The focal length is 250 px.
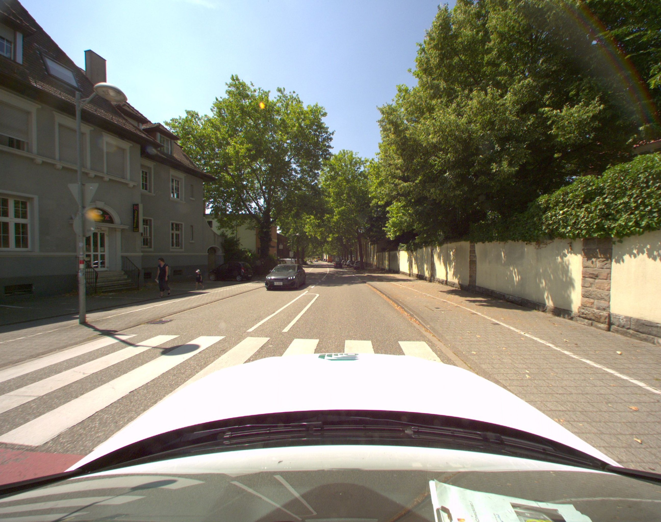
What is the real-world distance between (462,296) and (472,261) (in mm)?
1770

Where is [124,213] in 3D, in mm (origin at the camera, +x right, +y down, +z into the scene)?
(-11632, -2513, 13656)

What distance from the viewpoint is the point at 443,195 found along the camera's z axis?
8732mm

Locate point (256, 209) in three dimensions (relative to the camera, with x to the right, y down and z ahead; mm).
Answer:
(-9415, -5918, 29476)

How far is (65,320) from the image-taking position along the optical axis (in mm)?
6868

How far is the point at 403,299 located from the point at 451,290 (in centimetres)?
380

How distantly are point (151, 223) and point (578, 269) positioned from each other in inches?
840

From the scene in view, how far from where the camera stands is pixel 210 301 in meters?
9.64

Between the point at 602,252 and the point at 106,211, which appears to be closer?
the point at 602,252

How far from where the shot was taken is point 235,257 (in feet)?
77.2

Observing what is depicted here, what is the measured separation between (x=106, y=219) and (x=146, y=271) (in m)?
4.57

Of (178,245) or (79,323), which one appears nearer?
(79,323)

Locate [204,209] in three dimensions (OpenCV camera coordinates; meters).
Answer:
(-13.08, -4.98, 24.72)

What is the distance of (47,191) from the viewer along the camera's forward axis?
10654 millimetres

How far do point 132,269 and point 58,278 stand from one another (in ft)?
10.6

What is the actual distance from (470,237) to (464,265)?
160 centimetres

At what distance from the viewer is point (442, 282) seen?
1423 centimetres

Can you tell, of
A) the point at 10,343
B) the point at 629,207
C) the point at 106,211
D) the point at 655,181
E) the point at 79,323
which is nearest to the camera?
the point at 655,181

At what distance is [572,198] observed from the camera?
5460 millimetres

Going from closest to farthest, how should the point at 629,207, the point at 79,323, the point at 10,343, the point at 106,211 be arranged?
the point at 629,207 < the point at 10,343 < the point at 79,323 < the point at 106,211

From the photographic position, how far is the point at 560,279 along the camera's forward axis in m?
6.07

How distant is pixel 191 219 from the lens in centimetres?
2008

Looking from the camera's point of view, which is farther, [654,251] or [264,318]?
[264,318]
